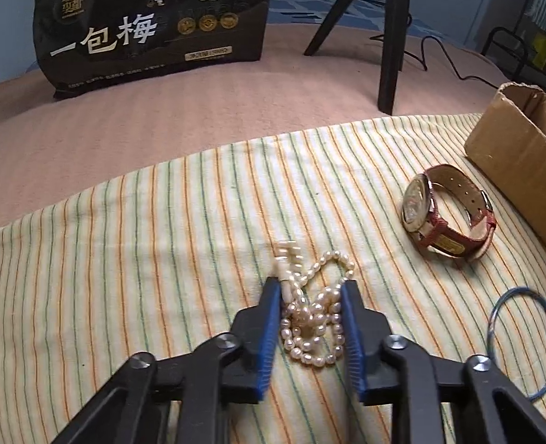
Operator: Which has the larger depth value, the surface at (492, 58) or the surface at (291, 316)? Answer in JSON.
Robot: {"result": "surface at (492, 58)"}
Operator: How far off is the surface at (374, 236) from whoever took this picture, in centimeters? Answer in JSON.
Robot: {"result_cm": 13.4}
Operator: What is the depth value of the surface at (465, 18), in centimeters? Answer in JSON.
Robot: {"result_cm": 120.1}
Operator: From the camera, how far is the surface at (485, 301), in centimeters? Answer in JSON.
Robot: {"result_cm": 11.2}
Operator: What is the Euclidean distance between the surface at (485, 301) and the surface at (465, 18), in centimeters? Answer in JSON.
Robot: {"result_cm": 211.9}
